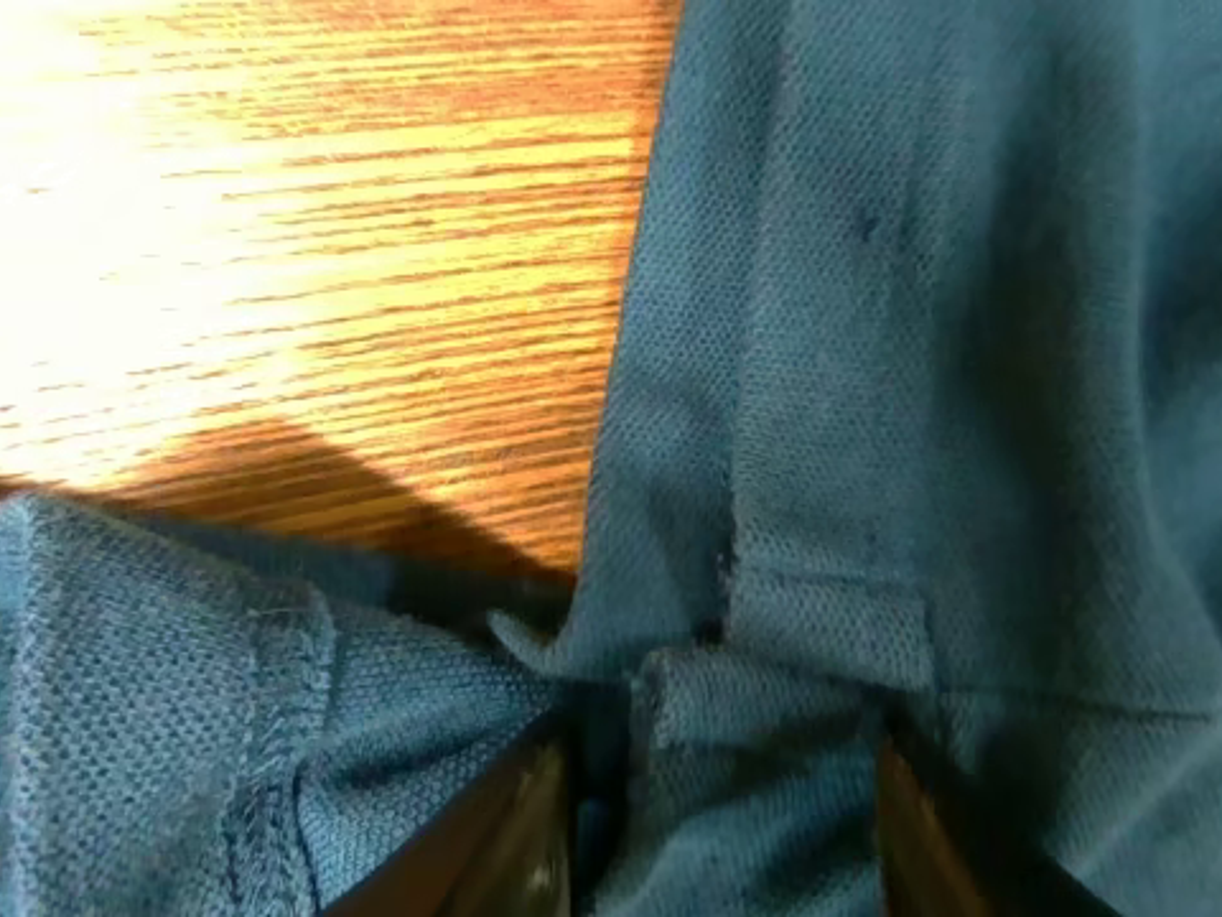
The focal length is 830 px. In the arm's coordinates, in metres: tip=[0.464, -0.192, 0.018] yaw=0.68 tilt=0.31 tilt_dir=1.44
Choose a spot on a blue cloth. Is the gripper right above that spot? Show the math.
Blue cloth: pixel (1073, 454)
Where the gripper would land: (722, 752)
Error right in the image ≈ 0.045 m
Error up in the image ≈ 0.032 m
Image right, in the arm's axes = (cos(yaw), sin(yaw)) = (cos(0.68), sin(0.68)) = (0.778, 0.629)
Image up, in the arm's axes = (-sin(yaw), cos(yaw)) = (-0.629, 0.778)
Move = error right · image right + error up · image up = 0.045 · (0.778, 0.629) + 0.032 · (-0.629, 0.778) = (0.015, 0.053) m
New position = tip + move = (0.464, -0.192) + (0.015, 0.053) = (0.479, -0.139) m
Distance to move = √(0.015² + 0.053²) = 0.055 m
Lined up (within 0.02 m)? 0.055 ≥ 0.02, so no
